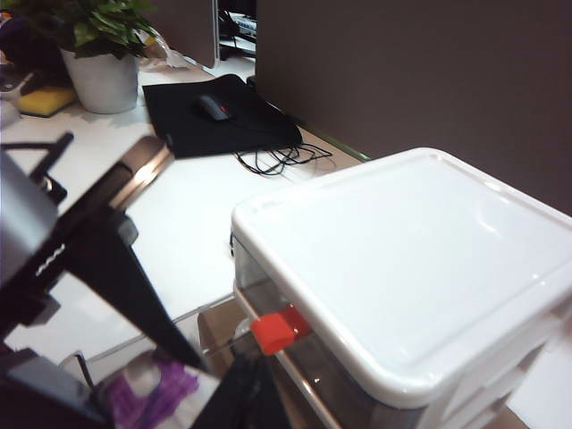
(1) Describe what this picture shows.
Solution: A dark gripper holds something white and purple beside a white-topped box with a red-orange tab, on a white desk with a computer mouse on a black mat and a potted plant behind.
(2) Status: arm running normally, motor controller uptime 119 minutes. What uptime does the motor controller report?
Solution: 119 minutes.
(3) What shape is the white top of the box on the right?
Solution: It is a rectangle with rounded corners.
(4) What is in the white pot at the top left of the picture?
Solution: It is a green leafy plant.
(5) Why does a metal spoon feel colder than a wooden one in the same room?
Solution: Metal conducts heat away from your hand faster than wood does.
(6) If you stretched a string from the surface at 18,412 straight to the point at 153,389, how long would it be, in centimetres? Reply in plain English.
Solution: roughly 4.7 cm
(7) Depth check: is the point at 279,329 in front of the surface at 231,115 from the camera's point of view? Answer yes or no.
Solution: Yes.
